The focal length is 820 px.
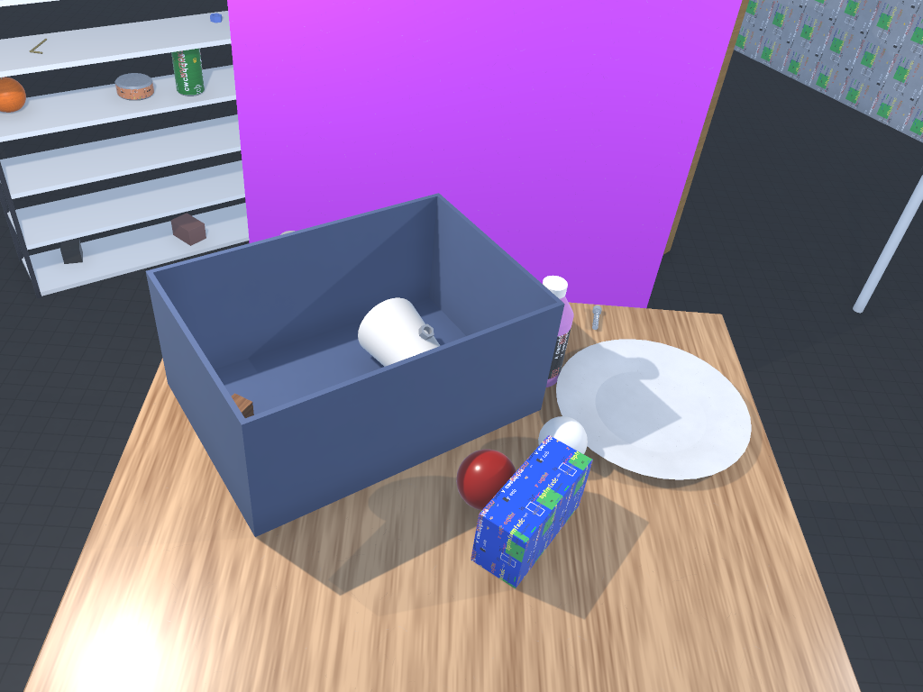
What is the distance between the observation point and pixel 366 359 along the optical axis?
3.491 feet

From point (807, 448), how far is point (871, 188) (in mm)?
1432

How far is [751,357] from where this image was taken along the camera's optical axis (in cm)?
214.5

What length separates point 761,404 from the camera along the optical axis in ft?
6.606

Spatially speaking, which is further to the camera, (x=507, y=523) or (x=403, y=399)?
(x=403, y=399)

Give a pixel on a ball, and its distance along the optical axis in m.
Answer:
(483, 477), 0.862 m

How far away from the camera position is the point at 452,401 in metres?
0.907

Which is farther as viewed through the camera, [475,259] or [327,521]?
[475,259]

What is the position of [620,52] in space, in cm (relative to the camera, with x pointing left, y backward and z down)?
(-25.4, -131.4, -46.9)

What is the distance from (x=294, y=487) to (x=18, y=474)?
42.96 inches

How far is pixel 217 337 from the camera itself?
0.997m

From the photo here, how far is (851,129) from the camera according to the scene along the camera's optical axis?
10.752 ft

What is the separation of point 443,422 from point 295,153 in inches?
28.23

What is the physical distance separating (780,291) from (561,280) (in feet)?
5.283

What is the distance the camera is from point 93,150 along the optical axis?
2.047 m

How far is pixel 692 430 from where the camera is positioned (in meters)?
1.022

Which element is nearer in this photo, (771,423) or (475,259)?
(475,259)

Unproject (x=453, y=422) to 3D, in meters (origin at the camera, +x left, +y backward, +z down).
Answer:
(0.009, -0.934, 0.087)
